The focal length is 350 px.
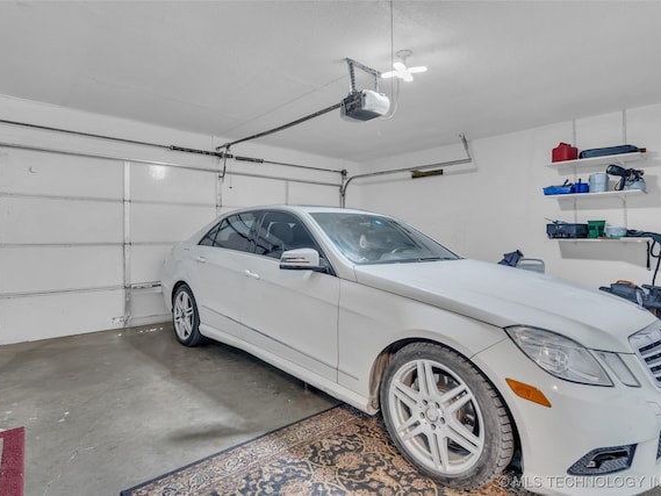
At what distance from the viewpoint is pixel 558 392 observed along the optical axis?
4.15ft

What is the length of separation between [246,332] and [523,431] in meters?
1.90

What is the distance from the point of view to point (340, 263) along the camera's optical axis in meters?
2.04

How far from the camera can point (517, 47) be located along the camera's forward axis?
9.07ft

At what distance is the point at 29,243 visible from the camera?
4105 millimetres

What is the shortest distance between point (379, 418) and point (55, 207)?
437cm

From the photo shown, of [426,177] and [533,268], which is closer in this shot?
[533,268]

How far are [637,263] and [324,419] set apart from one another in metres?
4.33

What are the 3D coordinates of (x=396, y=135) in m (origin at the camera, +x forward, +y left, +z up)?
(5.42, -1.03, 1.73)

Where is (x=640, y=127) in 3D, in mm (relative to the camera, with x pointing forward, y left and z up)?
(4124, -3702, 1440)

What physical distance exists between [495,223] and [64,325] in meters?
6.01

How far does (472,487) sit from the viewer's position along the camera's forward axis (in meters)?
1.50

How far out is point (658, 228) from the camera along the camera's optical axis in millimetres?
4035

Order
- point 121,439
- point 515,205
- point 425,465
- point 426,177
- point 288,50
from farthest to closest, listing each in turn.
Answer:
1. point 426,177
2. point 515,205
3. point 288,50
4. point 121,439
5. point 425,465

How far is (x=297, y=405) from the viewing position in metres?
2.41

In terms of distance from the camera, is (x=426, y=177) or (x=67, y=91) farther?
(x=426, y=177)

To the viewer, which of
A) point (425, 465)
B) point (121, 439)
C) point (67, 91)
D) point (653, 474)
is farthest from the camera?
point (67, 91)

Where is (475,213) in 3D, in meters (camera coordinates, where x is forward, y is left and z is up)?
(5.69, -2.37, 0.57)

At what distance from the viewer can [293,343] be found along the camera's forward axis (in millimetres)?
2257

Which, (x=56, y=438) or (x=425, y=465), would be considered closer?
(x=425, y=465)

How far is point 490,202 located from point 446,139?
1231mm

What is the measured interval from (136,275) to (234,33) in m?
3.48

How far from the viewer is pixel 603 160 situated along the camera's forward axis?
4300 millimetres
